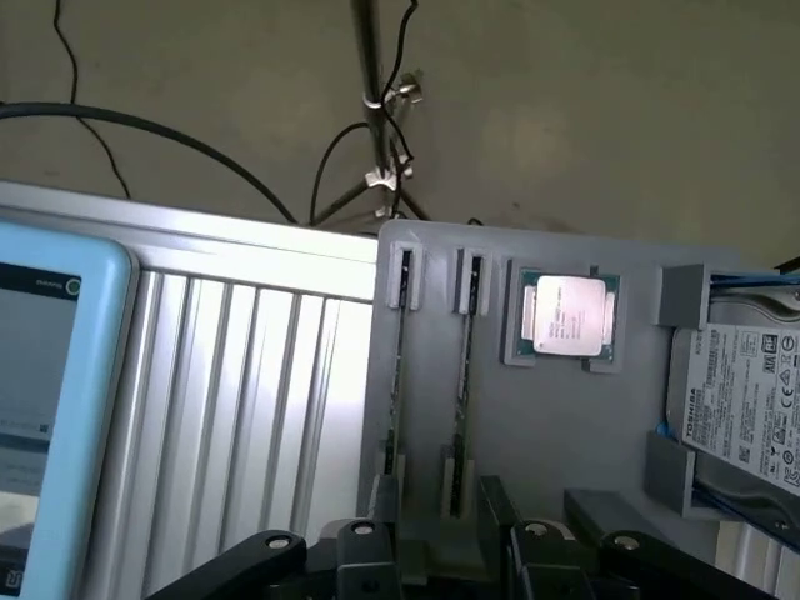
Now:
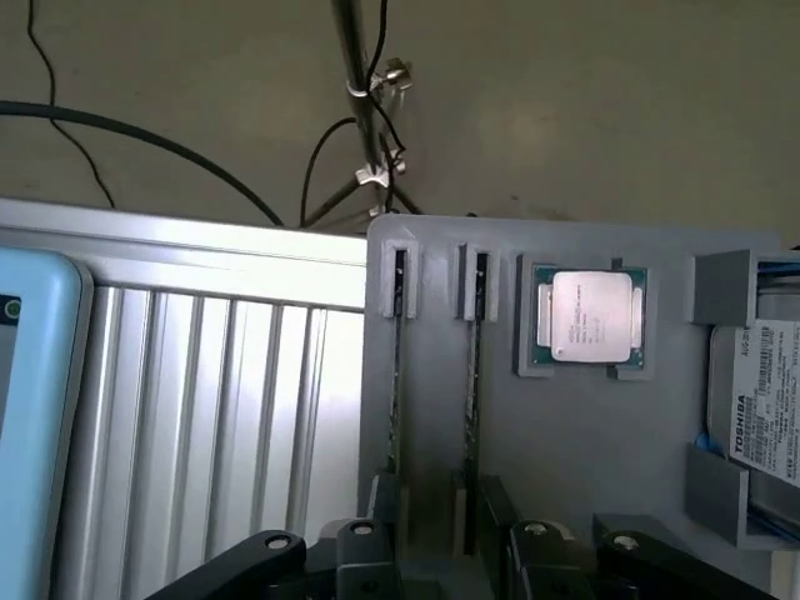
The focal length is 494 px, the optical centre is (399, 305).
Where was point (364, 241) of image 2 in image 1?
[375, 242]
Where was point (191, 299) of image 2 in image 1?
[222, 285]
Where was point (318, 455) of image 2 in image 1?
[326, 427]
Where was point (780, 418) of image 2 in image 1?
[721, 406]
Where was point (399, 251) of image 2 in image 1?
[406, 252]
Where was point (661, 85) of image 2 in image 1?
[664, 102]
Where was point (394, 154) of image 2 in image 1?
[403, 160]
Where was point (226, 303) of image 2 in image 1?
[252, 290]
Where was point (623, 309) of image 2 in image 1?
[597, 310]
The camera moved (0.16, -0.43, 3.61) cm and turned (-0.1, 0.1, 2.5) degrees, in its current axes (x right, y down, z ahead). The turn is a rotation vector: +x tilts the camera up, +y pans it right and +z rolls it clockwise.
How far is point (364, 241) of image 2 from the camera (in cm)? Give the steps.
In image 1: (375, 242)
Lens distortion: small
Corrected for the turn = (375, 242) rotated by (0.1, -0.1, -2.5) degrees = (371, 242)
Parallax in x = 371 - 364 = 7 px, too small to triangulate
Estimated depth ≈ 24.6 cm
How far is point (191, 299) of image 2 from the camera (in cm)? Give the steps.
In image 1: (222, 285)
Lens distortion: small
Corrected for the turn = (222, 285) rotated by (0.1, -0.1, -2.5) degrees = (220, 292)
Parallax in x = 220 - 191 = 29 px
Pixels from centre = 220 - 399 = -179 px
Depth = (focal length × move right - pixels from centre × move ahead) / parallax = (494 × 0.16 - (-179) × 3.61) / 29 = (79.04 - (-646.19)) / 29 = 725.23 / 29 = 25.0 cm
